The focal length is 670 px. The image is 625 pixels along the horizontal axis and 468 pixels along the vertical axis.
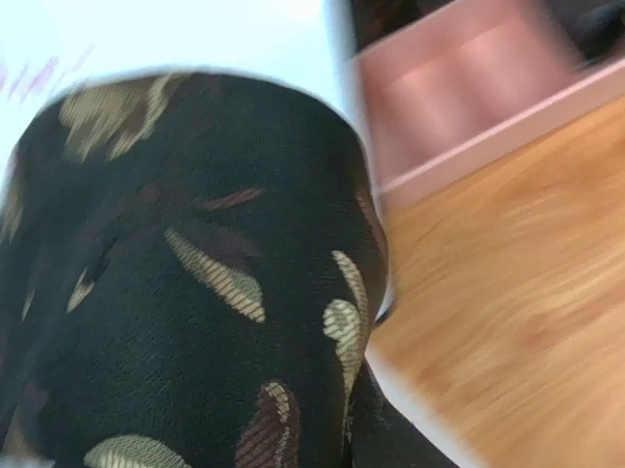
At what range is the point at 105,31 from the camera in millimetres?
440

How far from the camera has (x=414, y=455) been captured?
85mm

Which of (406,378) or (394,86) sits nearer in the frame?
(406,378)

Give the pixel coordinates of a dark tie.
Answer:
(188, 296)

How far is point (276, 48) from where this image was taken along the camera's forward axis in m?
0.451

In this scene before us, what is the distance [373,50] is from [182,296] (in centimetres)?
48.3

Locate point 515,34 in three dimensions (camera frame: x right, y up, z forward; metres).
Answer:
(0.166, 0.163, 0.555)

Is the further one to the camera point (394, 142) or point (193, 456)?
point (394, 142)

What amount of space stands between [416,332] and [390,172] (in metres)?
0.132

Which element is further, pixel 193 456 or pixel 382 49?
pixel 382 49

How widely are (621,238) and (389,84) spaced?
0.226 m

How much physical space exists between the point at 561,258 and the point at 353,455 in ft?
1.600

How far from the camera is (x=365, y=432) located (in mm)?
92

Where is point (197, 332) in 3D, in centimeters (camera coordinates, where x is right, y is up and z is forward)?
(-1.5, -1.3, 8.6)

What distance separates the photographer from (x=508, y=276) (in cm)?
53.8

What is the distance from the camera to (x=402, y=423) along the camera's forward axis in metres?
0.097

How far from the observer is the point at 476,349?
0.528m

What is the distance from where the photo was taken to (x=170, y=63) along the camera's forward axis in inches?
17.67
